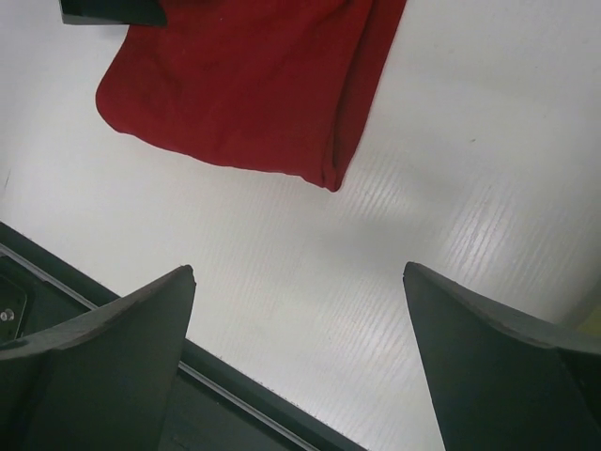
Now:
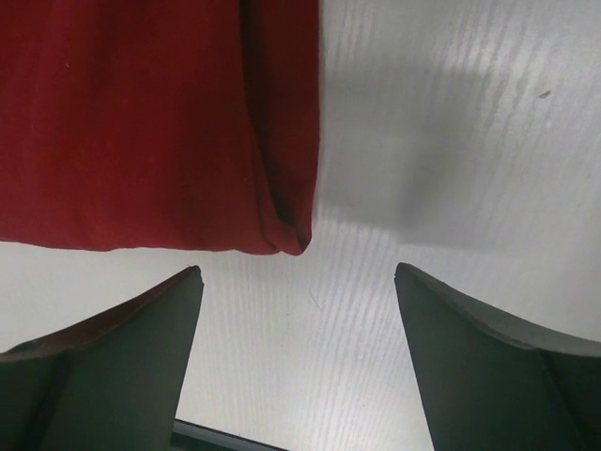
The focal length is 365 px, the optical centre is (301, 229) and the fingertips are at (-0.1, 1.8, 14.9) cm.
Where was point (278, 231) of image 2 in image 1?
[329, 170]
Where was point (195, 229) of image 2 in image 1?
[285, 155]
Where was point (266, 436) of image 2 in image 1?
[243, 362]
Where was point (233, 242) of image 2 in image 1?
[302, 170]
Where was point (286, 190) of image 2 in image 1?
[339, 153]
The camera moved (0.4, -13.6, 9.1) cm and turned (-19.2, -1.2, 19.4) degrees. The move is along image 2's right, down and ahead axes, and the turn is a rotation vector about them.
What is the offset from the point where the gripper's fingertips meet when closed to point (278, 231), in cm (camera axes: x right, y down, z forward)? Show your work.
In image 1: (329, 170)
Lens distortion: small
With the camera's turn undone = (329, 170) rotated by (19.2, 1.2, -19.4) degrees = (294, 26)
Parallax in y = 26 - 231 = -205 px
Pixels from centre = 26 - 229 = -203 px
Depth = (focal length * move down - pixels from centre * move ahead) / parallax = (365 * (-13.6) - (-203) * 9.1) / (-205) = (-4964 - (-1847.3)) / (-205) = -3116.7 / (-205) = 15.2 cm
Right of the camera = (x - centre x) * depth / focal length = (278 - 301) * 15.2 / 365 = -1.0 cm
Down from the camera = (y - centre y) * depth / focal length = (231 - 229) * 15.2 / 365 = 0.1 cm
From the fingertips = (right, down, depth) - fingertips = (-1.0, 0.1, 15.2) - (-0.1, 1.8, 14.9) = (-0.9, -1.7, 0.3) cm
If I closed now, would that point be between the fingertips? maybe
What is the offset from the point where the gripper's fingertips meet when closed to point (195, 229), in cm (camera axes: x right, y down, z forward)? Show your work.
In image 1: (285, 155)
Lens distortion: small
With the camera's turn undone = (285, 155) rotated by (19.2, 1.2, -19.4) degrees = (242, 26)
Parallax in y = 26 - 229 = -203 px
Pixels from centre = 26 - 229 = -203 px
Depth = (focal length * move down - pixels from centre * move ahead) / parallax = (365 * (-13.6) - (-203) * 9.1) / (-203) = (-4964 - (-1847.3)) / (-203) = -3116.7 / (-203) = 15.4 cm
Right of the camera = (x - centre x) * depth / focal length = (195 - 301) * 15.4 / 365 = -4.5 cm
Down from the camera = (y - centre y) * depth / focal length = (229 - 229) * 15.4 / 365 = 0.0 cm
From the fingertips = (right, down, depth) - fingertips = (-4.5, 0.0, 15.4) - (-0.1, 1.8, 14.9) = (-4.4, -1.8, 0.5) cm
If I closed now, would that point be between the fingertips? no
